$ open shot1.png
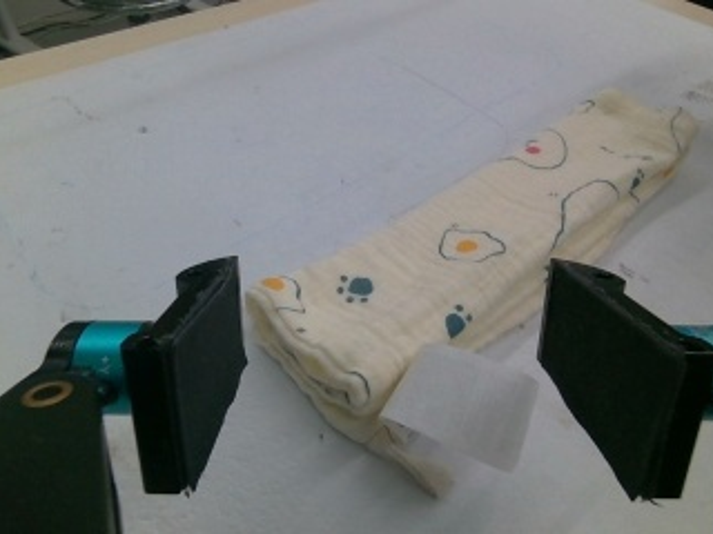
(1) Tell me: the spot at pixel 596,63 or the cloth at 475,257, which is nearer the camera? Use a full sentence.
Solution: Depth-wise, of the spot at pixel 596,63 and the cloth at 475,257, the nearer is the cloth at 475,257.
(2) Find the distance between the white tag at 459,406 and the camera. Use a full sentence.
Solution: The scene depth at the white tag at 459,406 is 14.8 cm.
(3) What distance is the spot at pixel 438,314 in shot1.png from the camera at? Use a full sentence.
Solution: The distance between the lens and the spot at pixel 438,314 in shot1.png is 18.9 cm.
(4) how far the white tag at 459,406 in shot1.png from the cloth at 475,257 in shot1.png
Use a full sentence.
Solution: Taking depth into account, the white tag at 459,406 in shot1.png and the cloth at 475,257 in shot1.png are 8.2 cm apart.
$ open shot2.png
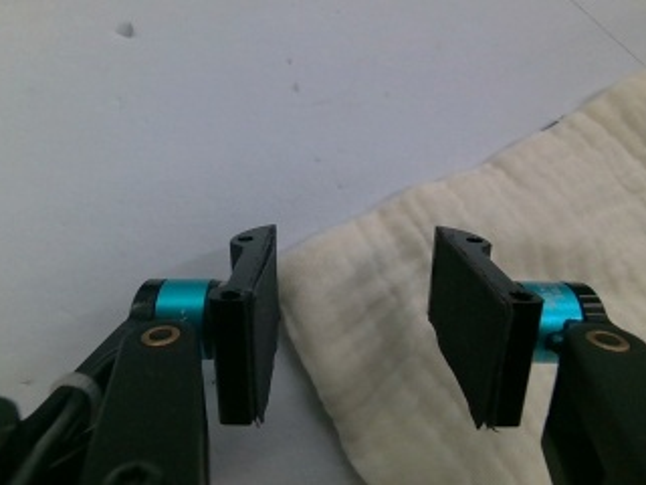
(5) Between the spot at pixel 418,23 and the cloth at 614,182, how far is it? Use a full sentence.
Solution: Taking depth into account, the cloth at 614,182 and the spot at pixel 418,23 are 9.6 cm apart.
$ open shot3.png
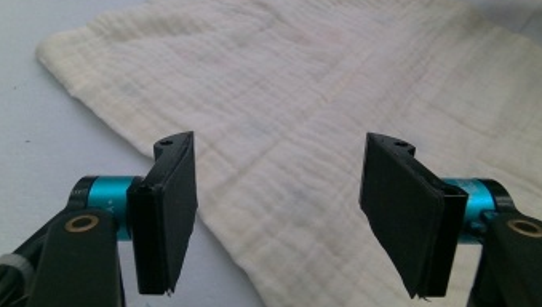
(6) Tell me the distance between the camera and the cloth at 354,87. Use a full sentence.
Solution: The cloth at 354,87 is at a depth of 22.7 cm.
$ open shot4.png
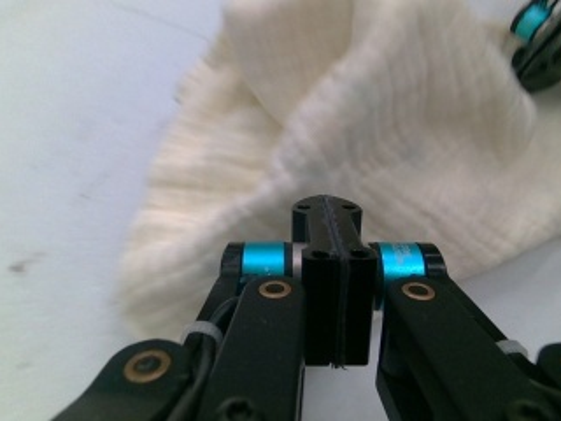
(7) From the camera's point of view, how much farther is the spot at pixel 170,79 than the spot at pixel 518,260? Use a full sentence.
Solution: Measured from the camera, the spot at pixel 170,79 sits behind the spot at pixel 518,260 by 7.6 cm.
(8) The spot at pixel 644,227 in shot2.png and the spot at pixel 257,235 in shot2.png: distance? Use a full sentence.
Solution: Measured in 3D, the distance from the spot at pixel 644,227 in shot2.png to the spot at pixel 257,235 in shot2.png is 13.7 cm.
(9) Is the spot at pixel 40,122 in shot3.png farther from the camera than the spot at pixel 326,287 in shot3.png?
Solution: yes
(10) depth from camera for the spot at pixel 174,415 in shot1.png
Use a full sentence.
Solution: The spot at pixel 174,415 in shot1.png lies at roughly 7.1 cm from the camera.
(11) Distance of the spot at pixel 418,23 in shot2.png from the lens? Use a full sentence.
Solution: Measured from the camera, the spot at pixel 418,23 in shot2.png is 17.6 cm away.
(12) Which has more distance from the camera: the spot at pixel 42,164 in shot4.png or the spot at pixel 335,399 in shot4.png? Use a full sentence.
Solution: Of the spot at pixel 335,399 in shot4.png and the spot at pixel 42,164 in shot4.png, the one sitting further away is the spot at pixel 42,164 in shot4.png.
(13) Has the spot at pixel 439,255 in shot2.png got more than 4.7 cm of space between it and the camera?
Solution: yes
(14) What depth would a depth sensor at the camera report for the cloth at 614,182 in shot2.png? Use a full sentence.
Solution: From where the picture was taken, the cloth at 614,182 in shot2.png is about 15.8 cm away.
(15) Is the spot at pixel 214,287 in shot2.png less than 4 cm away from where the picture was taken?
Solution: no
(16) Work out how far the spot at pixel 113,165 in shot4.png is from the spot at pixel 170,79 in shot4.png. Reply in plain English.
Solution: Straight-line distance, the spot at pixel 113,165 in shot4.png to the spot at pixel 170,79 in shot4.png: 6.7 cm.
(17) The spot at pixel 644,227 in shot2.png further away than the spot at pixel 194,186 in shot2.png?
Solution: yes
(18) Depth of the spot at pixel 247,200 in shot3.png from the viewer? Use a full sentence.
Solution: The camera is separated from the spot at pixel 247,200 in shot3.png by 16.7 cm.
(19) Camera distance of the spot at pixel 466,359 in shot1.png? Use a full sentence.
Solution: The spot at pixel 466,359 in shot1.png appears at a camera distance of 15.5 cm.
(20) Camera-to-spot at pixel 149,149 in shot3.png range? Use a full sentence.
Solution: Relative to the camera, the spot at pixel 149,149 in shot3.png sits at a depth of 17.6 cm.
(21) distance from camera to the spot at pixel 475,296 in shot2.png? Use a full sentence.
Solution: The spot at pixel 475,296 in shot2.png is at a depth of 7.7 cm.
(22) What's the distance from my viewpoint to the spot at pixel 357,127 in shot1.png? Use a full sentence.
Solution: In camera coordinates, the spot at pixel 357,127 in shot1.png has a depth of 31.4 cm.
